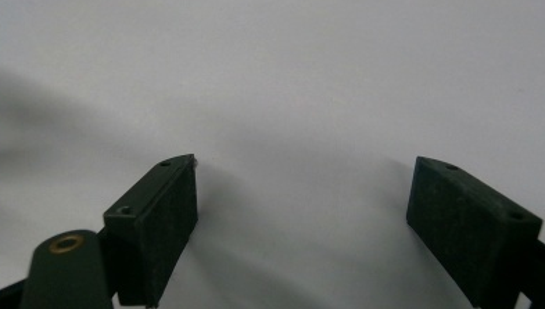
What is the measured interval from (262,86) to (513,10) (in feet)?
0.470

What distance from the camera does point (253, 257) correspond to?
0.097m

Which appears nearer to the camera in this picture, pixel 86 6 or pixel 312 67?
pixel 312 67

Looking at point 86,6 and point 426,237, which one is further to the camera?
point 86,6

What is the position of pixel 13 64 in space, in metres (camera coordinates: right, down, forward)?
(-0.120, -0.042, 0.138)

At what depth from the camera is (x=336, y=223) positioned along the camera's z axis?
10.2 centimetres

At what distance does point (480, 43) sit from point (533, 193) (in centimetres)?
7.9

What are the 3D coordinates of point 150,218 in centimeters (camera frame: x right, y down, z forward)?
(-2.6, 1.3, 6.3)

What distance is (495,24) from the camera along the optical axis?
0.501 feet

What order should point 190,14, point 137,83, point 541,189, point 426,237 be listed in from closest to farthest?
1. point 426,237
2. point 541,189
3. point 137,83
4. point 190,14

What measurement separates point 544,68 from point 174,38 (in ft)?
0.573

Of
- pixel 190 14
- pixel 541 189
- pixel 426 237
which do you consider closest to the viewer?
pixel 426 237

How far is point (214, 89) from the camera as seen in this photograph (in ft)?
0.430

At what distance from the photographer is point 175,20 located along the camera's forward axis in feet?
0.503

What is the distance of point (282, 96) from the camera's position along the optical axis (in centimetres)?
12.9

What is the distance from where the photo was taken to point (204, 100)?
0.420ft

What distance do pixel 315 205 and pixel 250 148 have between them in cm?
3.3

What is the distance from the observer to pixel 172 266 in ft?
0.242

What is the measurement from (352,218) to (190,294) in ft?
0.188

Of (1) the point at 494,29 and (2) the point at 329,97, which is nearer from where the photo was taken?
(2) the point at 329,97

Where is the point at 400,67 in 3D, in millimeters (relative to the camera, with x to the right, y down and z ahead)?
(59, -40, 138)

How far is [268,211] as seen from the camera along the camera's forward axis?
10.4 centimetres

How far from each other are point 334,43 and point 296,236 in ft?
0.313
